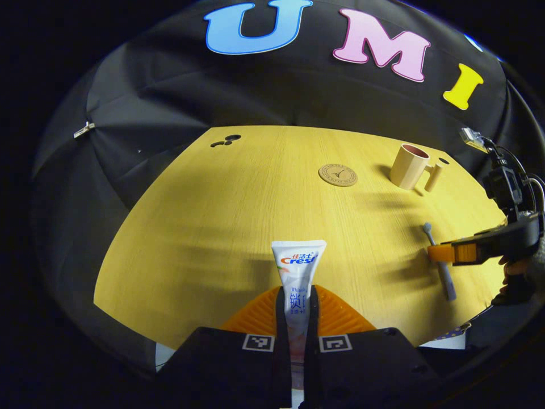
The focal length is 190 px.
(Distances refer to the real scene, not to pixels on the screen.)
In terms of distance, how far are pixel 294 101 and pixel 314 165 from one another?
314 millimetres

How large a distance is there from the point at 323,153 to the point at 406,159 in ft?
0.81

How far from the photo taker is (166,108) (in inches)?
20.17

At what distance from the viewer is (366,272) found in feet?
0.73

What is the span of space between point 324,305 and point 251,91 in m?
0.68

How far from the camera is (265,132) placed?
635 mm

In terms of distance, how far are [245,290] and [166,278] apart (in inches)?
5.10

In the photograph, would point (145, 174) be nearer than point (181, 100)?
No

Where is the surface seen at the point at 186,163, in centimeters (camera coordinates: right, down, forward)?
(-24.7, -12.9, 46.4)

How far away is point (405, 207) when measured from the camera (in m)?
0.32

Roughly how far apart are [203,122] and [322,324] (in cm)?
77.0

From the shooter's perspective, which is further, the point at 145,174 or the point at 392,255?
the point at 145,174

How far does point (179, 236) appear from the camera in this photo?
0.932 ft

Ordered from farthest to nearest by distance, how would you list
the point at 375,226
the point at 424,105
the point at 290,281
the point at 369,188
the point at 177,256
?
the point at 424,105 → the point at 369,188 → the point at 375,226 → the point at 177,256 → the point at 290,281

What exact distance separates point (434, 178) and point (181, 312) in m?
0.56

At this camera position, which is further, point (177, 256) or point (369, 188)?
point (369, 188)

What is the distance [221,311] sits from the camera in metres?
0.19

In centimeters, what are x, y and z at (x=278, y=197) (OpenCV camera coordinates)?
(1.1, -1.6, 35.0)

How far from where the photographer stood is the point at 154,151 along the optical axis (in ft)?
2.02

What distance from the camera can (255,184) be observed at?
1.259 feet

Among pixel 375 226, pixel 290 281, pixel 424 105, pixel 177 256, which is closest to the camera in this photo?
pixel 290 281

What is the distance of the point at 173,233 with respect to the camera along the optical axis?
28.9 cm

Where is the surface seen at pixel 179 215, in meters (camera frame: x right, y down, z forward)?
(-0.181, 0.022, 0.320)
